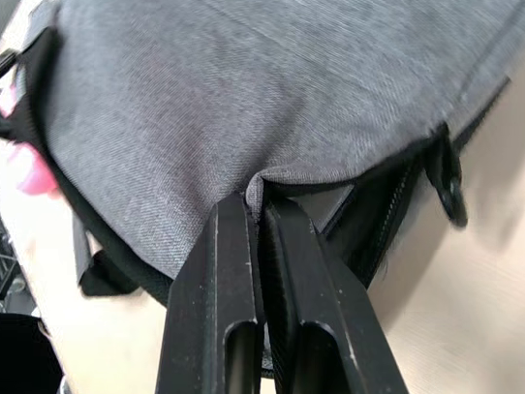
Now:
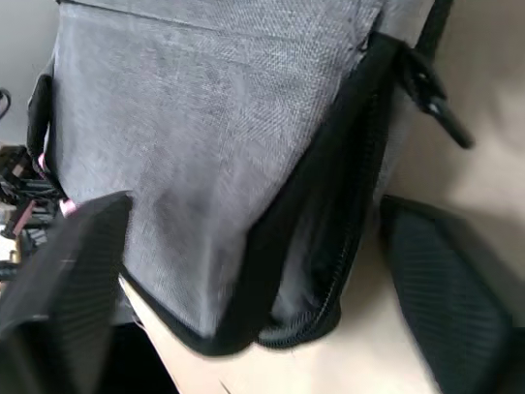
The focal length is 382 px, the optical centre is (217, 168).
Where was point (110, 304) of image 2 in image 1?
on the gripper
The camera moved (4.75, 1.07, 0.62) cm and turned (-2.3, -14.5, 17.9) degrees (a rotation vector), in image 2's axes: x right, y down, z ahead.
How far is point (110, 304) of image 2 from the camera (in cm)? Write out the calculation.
Same point in image 1: it moves with the camera, so can't triangulate
Depth ≈ 7.9 cm
